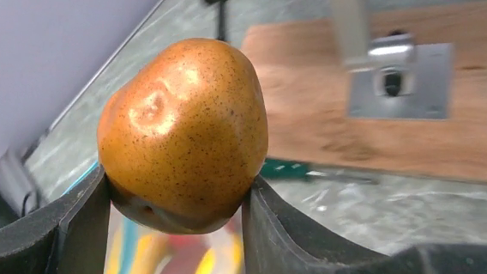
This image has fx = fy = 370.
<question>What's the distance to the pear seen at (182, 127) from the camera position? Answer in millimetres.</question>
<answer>About 107 millimetres.</answer>
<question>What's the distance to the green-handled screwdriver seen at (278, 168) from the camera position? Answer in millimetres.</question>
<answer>About 437 millimetres.</answer>
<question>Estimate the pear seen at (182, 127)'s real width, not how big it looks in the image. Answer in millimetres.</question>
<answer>The pear seen at (182, 127): about 56 millimetres.</answer>
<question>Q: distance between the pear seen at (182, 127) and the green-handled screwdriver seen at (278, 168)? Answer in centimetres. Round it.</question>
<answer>35 centimetres</answer>
